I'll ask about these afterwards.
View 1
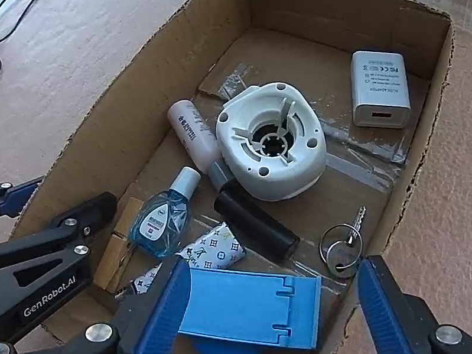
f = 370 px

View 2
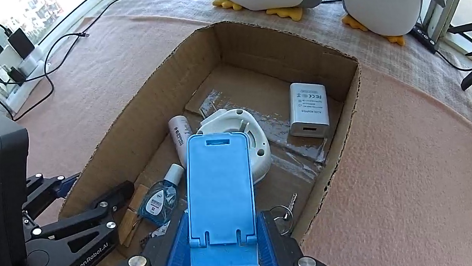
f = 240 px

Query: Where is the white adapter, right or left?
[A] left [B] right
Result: B
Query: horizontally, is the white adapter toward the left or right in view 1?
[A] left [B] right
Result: B
